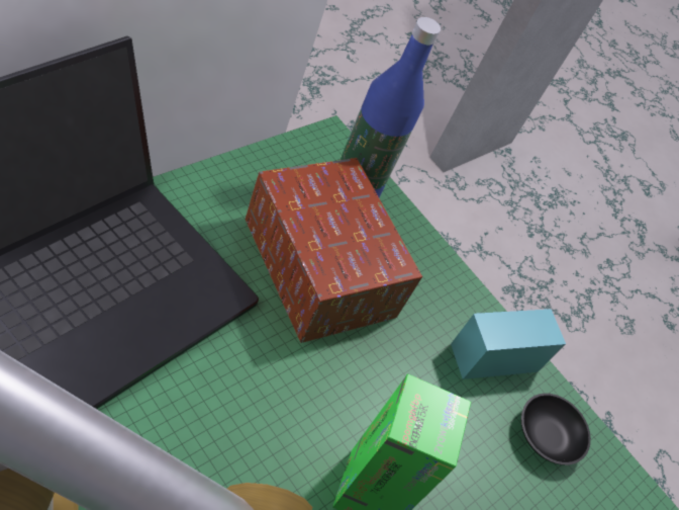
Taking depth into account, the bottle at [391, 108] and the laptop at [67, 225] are 16.8 inches apart.
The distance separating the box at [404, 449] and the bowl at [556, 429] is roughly 14.1 inches.
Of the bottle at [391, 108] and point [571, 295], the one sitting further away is point [571, 295].
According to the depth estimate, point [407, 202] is 46.3 inches from the camera.
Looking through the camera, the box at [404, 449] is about 28.6 inches away.
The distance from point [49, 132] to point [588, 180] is 85.1 inches.
